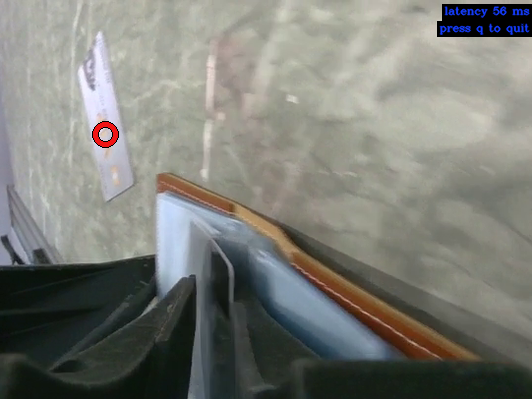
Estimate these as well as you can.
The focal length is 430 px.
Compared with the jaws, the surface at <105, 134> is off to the left.
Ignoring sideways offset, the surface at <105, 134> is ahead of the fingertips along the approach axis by 124 millimeters.
